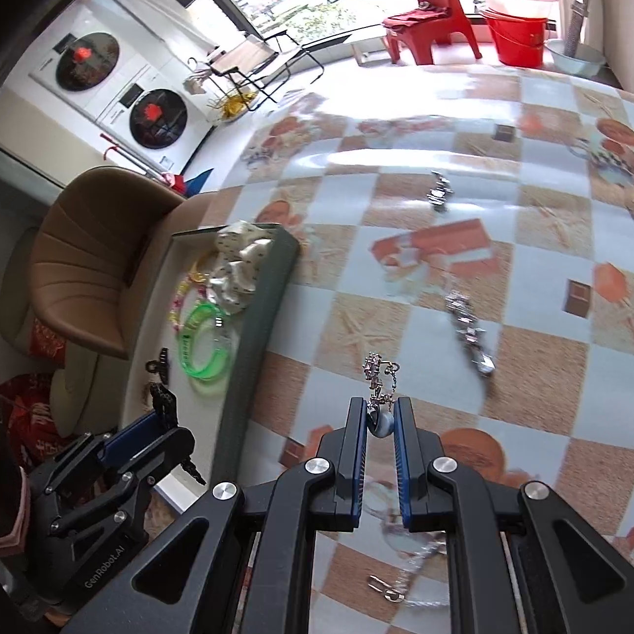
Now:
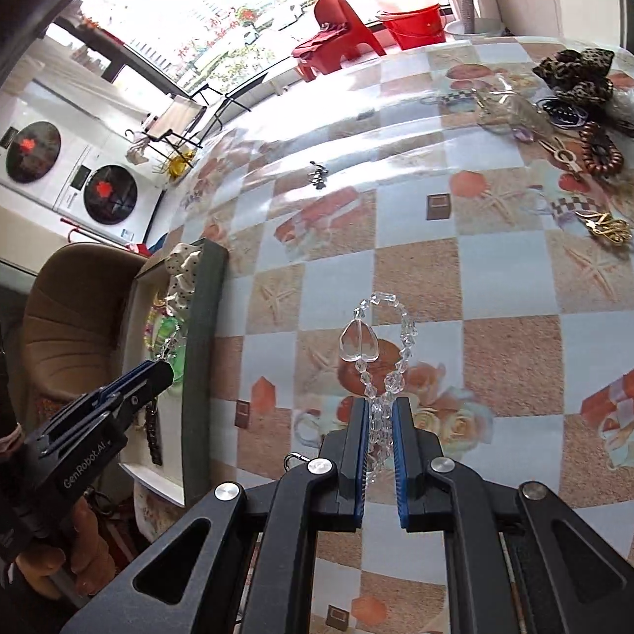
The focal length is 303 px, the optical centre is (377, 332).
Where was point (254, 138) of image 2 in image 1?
[351, 109]
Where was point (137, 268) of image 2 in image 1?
[170, 207]
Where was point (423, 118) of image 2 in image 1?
[570, 172]
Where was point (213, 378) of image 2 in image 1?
[258, 399]
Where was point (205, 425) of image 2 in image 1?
[239, 448]
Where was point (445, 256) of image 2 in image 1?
[573, 363]
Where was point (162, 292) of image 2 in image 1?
[203, 264]
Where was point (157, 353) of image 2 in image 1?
[185, 336]
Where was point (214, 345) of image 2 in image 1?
[265, 359]
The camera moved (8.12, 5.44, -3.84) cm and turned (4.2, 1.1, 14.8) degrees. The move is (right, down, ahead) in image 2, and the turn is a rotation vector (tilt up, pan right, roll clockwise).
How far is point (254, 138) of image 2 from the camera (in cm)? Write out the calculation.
Match in image 1: (351, 109)
Lens distortion: too large to triangulate
Estimated depth ≈ 36.5 cm
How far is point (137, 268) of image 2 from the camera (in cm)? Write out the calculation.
Match in image 1: (170, 207)
Lens distortion: too large to triangulate
Estimated depth ≈ 71.2 cm
